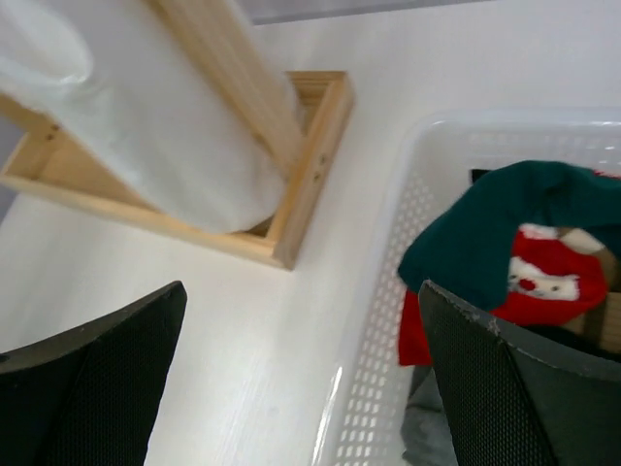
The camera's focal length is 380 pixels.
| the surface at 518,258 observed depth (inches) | 11.3 |
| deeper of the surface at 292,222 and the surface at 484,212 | surface at 292,222 |
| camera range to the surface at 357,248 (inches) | 16.1 |
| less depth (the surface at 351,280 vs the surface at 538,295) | surface at 538,295 |
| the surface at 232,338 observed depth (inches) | 16.5 |
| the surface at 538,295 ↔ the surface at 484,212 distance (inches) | 2.8 |
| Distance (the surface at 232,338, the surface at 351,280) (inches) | 5.8 |
